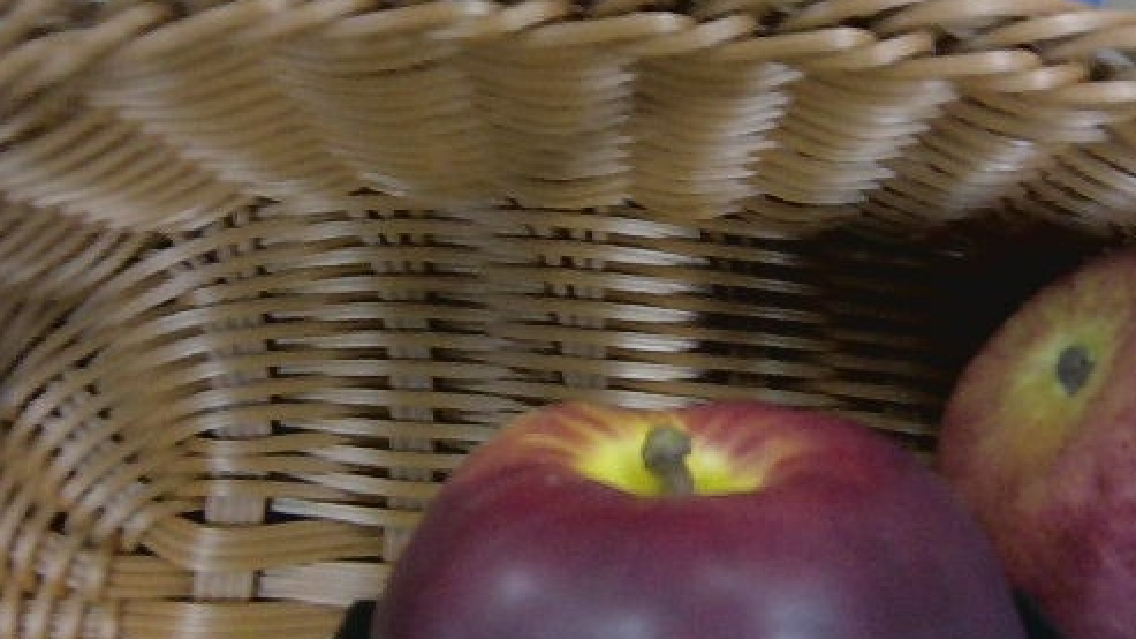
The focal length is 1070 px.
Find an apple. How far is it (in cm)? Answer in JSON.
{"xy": [720, 600], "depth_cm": 13.1}
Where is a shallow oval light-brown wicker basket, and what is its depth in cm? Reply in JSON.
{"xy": [247, 211], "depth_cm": 19.3}
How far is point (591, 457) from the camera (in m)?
0.157
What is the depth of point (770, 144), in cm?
17.3
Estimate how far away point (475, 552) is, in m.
0.139
